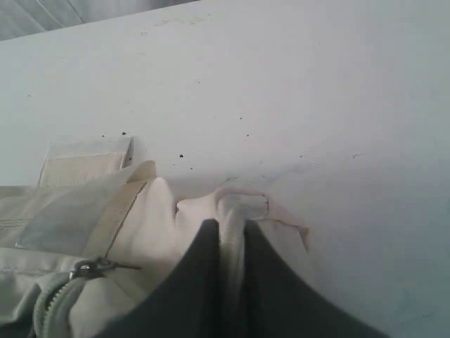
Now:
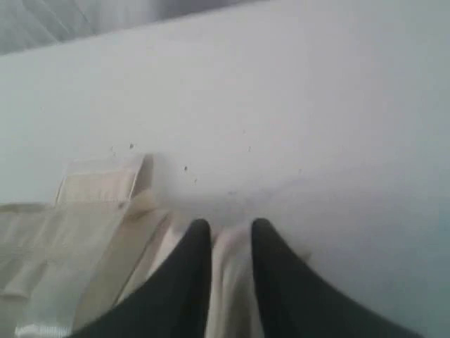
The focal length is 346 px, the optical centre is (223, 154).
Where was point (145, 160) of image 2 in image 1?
[133, 141]
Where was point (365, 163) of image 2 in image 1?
[365, 142]
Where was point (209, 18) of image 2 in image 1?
out of view
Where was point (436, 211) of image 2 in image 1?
[439, 191]
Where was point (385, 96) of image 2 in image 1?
[387, 70]
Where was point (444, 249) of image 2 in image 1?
[447, 231]
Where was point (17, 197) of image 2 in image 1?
out of view
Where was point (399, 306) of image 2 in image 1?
[399, 291]
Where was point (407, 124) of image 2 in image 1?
[410, 99]
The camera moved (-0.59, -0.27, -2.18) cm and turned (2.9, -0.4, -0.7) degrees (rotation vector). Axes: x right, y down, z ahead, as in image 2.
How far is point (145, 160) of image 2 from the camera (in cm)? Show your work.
In image 1: (133, 141)
Lens distortion: small
With the camera's turn undone = (133, 141) rotated by (-2.9, 0.4, 0.7) degrees = (136, 157)
Parallax in x = 136 - 145 = -9 px, too small to triangulate
Estimated depth ≈ 44.4 cm
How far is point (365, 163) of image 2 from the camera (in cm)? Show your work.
In image 1: (365, 142)
Lens distortion: small
With the camera's turn undone = (365, 142) rotated by (-2.9, 0.4, 0.7) degrees = (368, 161)
Parallax in x = 368 - 365 = 3 px, too small to triangulate
Estimated depth ≈ 37.4 cm
